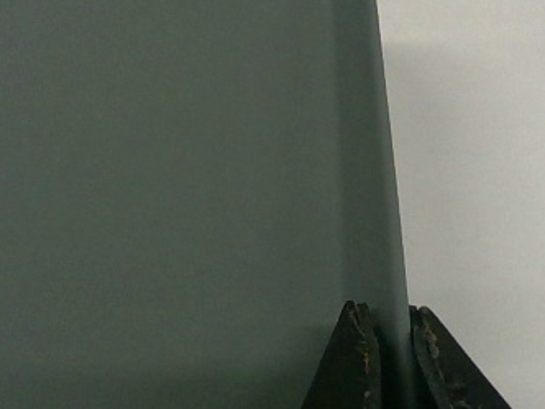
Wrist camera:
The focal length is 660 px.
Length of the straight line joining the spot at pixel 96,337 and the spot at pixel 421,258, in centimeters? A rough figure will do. 10 cm
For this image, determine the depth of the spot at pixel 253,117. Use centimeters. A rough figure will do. 13 cm
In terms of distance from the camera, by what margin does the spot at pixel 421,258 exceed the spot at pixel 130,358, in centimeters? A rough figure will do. 7 cm
